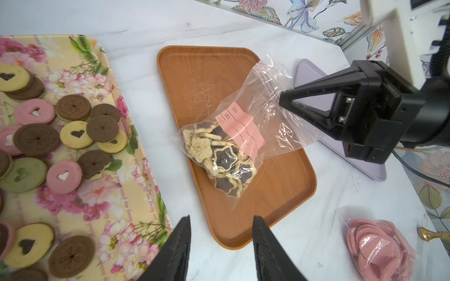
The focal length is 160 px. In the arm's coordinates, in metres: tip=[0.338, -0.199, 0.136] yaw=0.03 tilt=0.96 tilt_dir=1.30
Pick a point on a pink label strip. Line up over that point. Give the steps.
Pink label strip: at (236, 123)
Spot straight below the gripper: (184, 219)
Offset right in the picture ≈ 0.040 m
Offset up in the picture ≈ 0.101 m
Picture right, in the arm's axes = (cos(yaw), sin(yaw)) = (cos(0.03), sin(0.03)) = (1.000, 0.030)
Picture up, in the arm's axes = (-sin(yaw), cos(yaw)) = (-0.030, 1.000)
Move = offset right × picture right + offset up × picture up = 0.040 × (1.000, 0.030) + 0.101 × (-0.030, 1.000) = (0.037, 0.102) m
New position = tip + move = (0.338, -0.199) + (0.037, 0.102) = (0.375, -0.097) m
Length of the move = √(0.037² + 0.102²) = 0.109 m
Lined up before moving (within 0.02 m)? 0.109 ≥ 0.02, so no
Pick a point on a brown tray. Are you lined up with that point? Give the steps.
Brown tray: at (204, 73)
Spot straight below the gripper: (184, 219)
Offset right in the picture ≈ 0.012 m
Offset up in the picture ≈ 0.222 m
Picture right, in the arm's axes = (cos(yaw), sin(yaw)) = (cos(0.03), sin(0.03)) = (1.000, 0.030)
Picture up, in the arm's axes = (-sin(yaw), cos(yaw)) = (-0.030, 1.000)
Move = offset right × picture right + offset up × picture up = 0.012 × (1.000, 0.030) + 0.222 × (-0.030, 1.000) = (0.005, 0.222) m
New position = tip + move = (0.338, -0.199) + (0.005, 0.222) = (0.343, 0.023) m
Length of the move = √(0.005² + 0.222²) = 0.222 m
Lined up (within 0.02 m)? 0.222 ≥ 0.02, so no
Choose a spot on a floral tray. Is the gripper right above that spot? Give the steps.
Floral tray: at (114, 210)
Spot straight below the gripper: (184, 219)
Offset right in the picture ≈ -0.077 m
Offset up in the picture ≈ 0.009 m
Picture right, in the arm's axes = (cos(yaw), sin(yaw)) = (cos(0.03), sin(0.03)) = (1.000, 0.030)
Picture up, in the arm's axes = (-sin(yaw), cos(yaw)) = (-0.030, 1.000)
Move = offset right × picture right + offset up × picture up = -0.077 × (1.000, 0.030) + 0.009 × (-0.030, 1.000) = (-0.077, 0.007) m
New position = tip + move = (0.338, -0.199) + (-0.077, 0.007) = (0.261, -0.192) m
Length of the move = √((-0.077)² + 0.007²) = 0.077 m
Lined up (within 0.02 m)? 0.077 ≥ 0.02, so no
